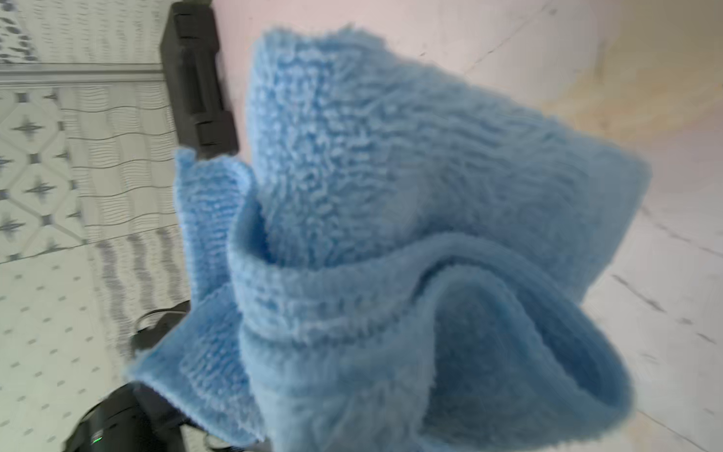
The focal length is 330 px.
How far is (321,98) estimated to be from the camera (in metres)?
0.05

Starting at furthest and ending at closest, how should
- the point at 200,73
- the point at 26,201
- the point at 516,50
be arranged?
1. the point at 26,201
2. the point at 200,73
3. the point at 516,50

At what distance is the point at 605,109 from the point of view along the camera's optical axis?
15.7cm

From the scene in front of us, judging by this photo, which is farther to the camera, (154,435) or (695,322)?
(154,435)

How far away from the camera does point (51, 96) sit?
1.893 ft

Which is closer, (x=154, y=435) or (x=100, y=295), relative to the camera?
(x=154, y=435)

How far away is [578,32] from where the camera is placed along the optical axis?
0.16 metres

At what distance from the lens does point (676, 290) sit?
0.513 feet

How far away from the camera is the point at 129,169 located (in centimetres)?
67.5

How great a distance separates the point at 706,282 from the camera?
14.8cm

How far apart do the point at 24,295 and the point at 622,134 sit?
876 millimetres

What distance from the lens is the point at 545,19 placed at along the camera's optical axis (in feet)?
0.54

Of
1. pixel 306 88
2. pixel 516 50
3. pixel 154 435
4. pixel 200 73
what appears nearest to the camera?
pixel 306 88

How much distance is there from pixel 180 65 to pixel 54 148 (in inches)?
13.38

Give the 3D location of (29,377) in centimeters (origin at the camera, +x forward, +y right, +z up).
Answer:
(58.8, -62.9, -26.7)

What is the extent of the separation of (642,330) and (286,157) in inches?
7.60

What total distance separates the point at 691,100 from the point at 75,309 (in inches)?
34.86

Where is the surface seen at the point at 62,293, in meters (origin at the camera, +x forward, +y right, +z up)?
(0.612, -0.595, -0.125)

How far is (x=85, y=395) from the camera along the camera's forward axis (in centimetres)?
64.9

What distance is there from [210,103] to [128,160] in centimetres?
30.9

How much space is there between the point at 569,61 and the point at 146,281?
2.715 feet

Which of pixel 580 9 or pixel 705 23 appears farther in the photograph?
pixel 580 9

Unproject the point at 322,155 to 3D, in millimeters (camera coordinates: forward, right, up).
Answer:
(51, -6, 11)
